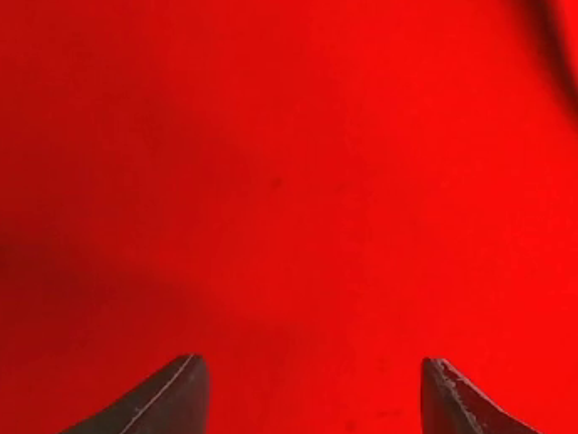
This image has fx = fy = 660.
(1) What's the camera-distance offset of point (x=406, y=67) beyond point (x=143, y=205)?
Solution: About 4.2cm further away.
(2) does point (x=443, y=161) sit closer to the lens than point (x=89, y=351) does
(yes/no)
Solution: no
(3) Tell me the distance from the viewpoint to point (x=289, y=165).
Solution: Close to 21.6cm.
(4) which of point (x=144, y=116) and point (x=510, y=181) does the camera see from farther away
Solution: Point (x=510, y=181) is further away.
